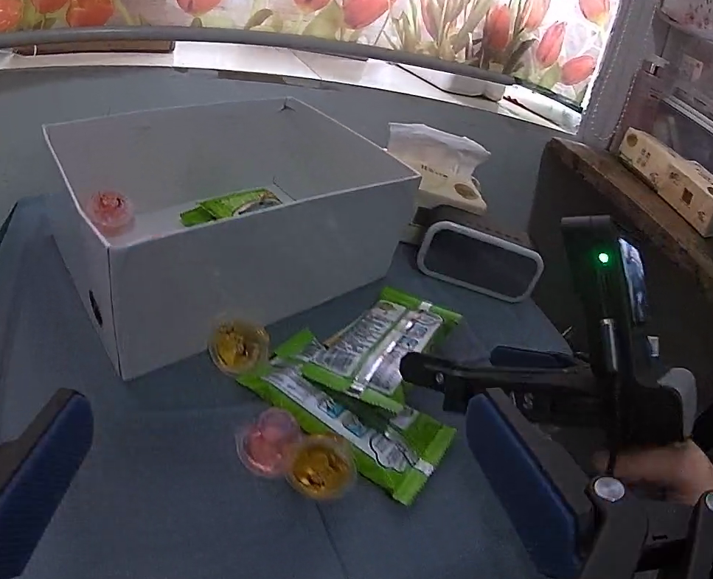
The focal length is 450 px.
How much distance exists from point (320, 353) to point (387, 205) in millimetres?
144

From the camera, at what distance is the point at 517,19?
0.623 m

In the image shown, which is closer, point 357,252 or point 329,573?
point 329,573

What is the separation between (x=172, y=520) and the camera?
0.755ft

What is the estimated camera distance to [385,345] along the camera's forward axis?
1.138ft

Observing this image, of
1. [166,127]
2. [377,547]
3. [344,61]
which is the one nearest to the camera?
[377,547]

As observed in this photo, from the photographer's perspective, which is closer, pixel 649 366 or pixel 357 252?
pixel 649 366

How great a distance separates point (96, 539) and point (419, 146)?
1.542ft

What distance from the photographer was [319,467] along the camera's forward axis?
0.876ft

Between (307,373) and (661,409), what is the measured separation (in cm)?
23.5

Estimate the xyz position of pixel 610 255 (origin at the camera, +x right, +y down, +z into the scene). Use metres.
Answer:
(0.124, -0.014, 0.194)

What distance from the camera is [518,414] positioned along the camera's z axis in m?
0.100

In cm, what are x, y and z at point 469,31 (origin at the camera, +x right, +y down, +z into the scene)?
(18.9, -39.0, 60.6)

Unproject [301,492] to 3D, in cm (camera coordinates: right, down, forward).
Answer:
(-3.1, 13.2, 27.1)

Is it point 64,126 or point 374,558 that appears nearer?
point 374,558

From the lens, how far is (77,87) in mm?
442

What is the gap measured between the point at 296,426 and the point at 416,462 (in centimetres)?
9.0

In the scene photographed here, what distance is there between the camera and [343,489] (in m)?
0.283

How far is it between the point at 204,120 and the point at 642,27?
0.859 metres

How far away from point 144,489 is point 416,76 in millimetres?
759

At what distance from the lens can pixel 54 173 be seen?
28.6 cm

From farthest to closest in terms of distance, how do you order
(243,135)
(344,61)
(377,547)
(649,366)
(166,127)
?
1. (344,61)
2. (243,135)
3. (166,127)
4. (377,547)
5. (649,366)

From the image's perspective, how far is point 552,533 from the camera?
7.2 centimetres
